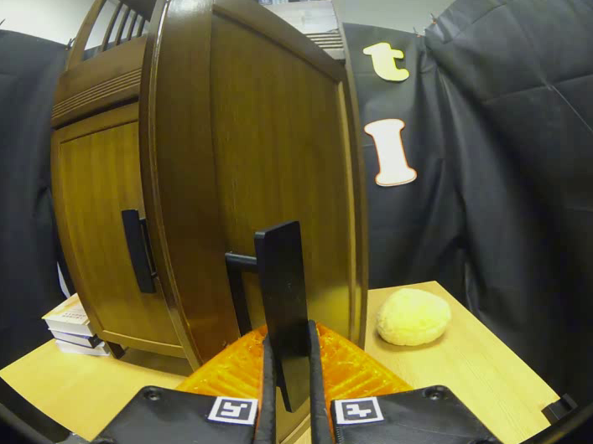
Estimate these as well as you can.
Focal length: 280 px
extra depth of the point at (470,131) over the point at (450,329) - 281 mm
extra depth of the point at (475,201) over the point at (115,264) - 455 mm
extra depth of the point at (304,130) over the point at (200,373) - 142 mm
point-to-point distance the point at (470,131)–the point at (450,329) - 775 mm
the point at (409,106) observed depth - 1014 mm
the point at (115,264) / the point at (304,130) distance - 362 mm
